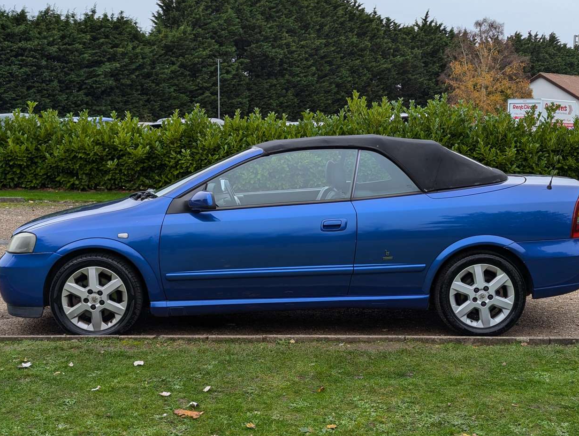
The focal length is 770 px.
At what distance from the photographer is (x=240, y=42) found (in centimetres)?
7036

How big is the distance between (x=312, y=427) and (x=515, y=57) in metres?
81.1

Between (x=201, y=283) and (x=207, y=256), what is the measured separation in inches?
8.6

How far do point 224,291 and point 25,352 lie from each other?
58.4 inches

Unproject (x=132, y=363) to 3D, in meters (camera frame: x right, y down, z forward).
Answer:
(-1.05, 0.97, 5.10)

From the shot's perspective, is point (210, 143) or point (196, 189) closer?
point (196, 189)

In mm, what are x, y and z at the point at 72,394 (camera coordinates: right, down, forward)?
(-1270, 1035, 4488)

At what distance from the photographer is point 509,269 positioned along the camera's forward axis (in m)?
5.86

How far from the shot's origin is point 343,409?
422cm

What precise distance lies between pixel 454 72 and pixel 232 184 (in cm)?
7742

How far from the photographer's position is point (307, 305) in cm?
590

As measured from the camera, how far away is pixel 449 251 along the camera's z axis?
5815mm

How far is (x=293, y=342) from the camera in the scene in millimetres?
5573

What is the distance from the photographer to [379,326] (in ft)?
21.1

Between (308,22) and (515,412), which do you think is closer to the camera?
(515,412)

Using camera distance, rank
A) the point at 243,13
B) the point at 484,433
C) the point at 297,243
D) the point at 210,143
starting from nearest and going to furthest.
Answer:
1. the point at 484,433
2. the point at 297,243
3. the point at 210,143
4. the point at 243,13

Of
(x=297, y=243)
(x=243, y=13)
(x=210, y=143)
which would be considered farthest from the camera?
(x=243, y=13)

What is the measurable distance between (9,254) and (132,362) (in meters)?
1.61

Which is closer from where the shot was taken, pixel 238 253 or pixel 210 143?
pixel 238 253

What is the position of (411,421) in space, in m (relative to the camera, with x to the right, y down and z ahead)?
(0.65, 1.07, 4.04)

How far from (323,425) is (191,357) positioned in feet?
4.89

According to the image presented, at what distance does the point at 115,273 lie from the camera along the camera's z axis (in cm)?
583

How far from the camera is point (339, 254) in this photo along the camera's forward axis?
227 inches
